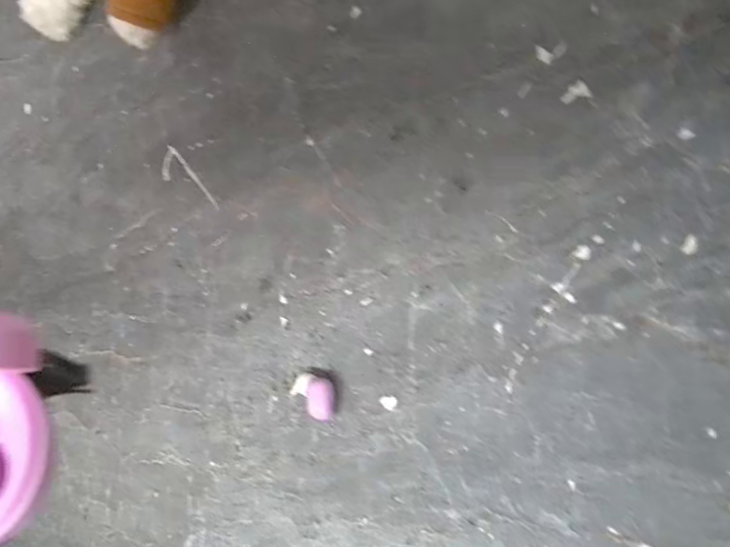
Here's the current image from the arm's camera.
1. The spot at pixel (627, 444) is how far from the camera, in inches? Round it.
14 inches
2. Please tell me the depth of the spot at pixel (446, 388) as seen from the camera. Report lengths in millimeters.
378 millimeters
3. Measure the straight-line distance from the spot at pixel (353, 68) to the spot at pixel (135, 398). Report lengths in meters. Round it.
0.26 meters
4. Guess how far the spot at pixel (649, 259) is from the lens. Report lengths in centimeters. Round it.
35 centimeters
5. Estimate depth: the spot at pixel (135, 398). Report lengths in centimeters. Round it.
46 centimeters
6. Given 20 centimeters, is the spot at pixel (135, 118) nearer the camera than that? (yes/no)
No
